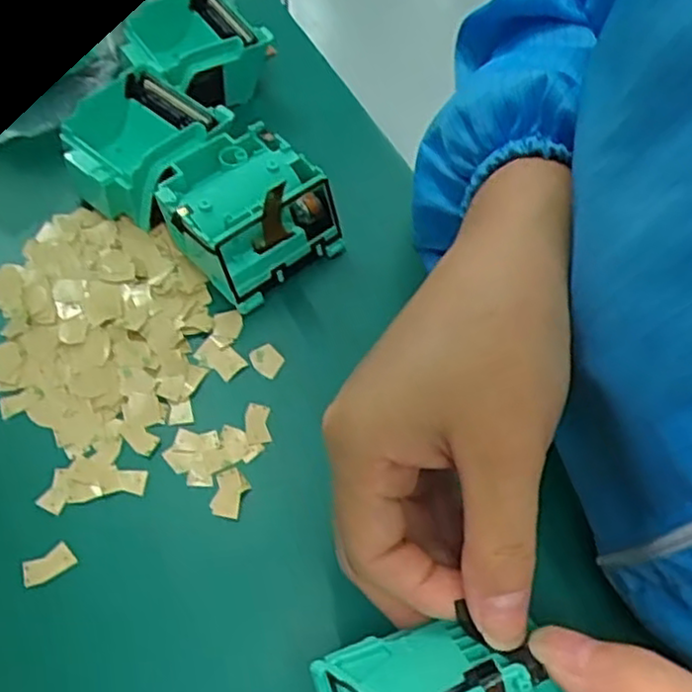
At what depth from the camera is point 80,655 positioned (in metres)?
0.286

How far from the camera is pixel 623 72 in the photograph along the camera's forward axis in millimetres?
223

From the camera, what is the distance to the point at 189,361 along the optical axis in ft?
1.164

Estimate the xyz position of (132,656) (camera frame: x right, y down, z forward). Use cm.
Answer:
(-8.5, 12.4, 29.1)

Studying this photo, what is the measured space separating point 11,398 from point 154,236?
0.114 meters

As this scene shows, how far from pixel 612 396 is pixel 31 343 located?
26.5cm

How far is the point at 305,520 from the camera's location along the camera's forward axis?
319 mm

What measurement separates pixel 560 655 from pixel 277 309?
0.723 ft

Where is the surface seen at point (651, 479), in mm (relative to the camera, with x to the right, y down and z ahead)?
(92, 40, 222)

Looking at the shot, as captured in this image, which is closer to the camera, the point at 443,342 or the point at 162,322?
the point at 443,342

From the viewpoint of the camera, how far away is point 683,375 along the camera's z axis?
0.664ft

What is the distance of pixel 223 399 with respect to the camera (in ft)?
1.134

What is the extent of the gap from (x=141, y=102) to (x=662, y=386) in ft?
1.065

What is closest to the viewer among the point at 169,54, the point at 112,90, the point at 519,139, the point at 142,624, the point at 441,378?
the point at 441,378

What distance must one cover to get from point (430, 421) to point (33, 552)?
18.9cm

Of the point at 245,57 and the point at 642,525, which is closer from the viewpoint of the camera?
the point at 642,525

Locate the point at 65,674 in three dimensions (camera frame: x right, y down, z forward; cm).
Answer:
(-10.9, 12.7, 28.2)

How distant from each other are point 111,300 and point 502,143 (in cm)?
20.1

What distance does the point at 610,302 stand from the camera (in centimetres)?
22.1

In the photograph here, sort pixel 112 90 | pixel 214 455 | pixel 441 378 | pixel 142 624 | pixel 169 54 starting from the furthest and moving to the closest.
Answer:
pixel 169 54 > pixel 112 90 > pixel 214 455 > pixel 142 624 > pixel 441 378

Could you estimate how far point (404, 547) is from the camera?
0.232 meters

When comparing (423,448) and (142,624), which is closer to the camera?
(423,448)

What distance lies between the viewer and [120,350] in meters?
0.347
